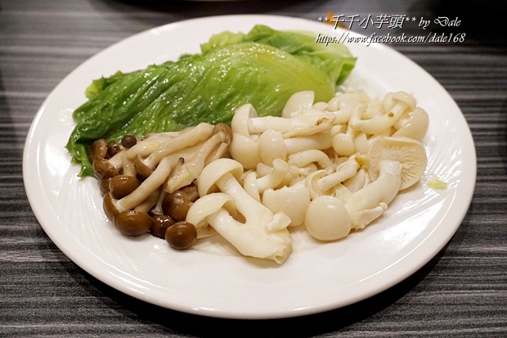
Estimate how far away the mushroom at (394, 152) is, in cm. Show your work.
Endpoints: (368, 162), (426, 162)
Real size ≈ 3.0 cm
Size in pixels = 426 - 368 = 58 px
Focal length ≈ 560 px
Depth = focal length × real size / size in pixels = 560 × 3.0 / 58 = 29.0 cm
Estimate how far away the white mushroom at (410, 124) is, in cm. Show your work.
Endpoints: (421, 108), (407, 137)
Real size ≈ 1.8 cm
Size in pixels = √((421 - 407)² + (137 - 108)²) = 32 px
Depth = focal length × real size / size in pixels = 560 × 1.8 / 32 = 31.5 cm
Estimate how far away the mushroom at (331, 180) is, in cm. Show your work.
Endpoints: (308, 188), (359, 165)
Real size ≈ 2.8 cm
Size in pixels = √((359 - 308)² + (188 - 165)²) = 56 px
Depth = focal length × real size / size in pixels = 560 × 2.8 / 56 = 28.0 cm
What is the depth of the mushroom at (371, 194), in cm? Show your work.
Endpoints: (401, 165), (351, 221)
Real size ≈ 3.8 cm
Size in pixels = √((401 - 351)² + (221 - 165)²) = 75 px
Depth = focal length × real size / size in pixels = 560 × 3.8 / 75 = 28.4 cm
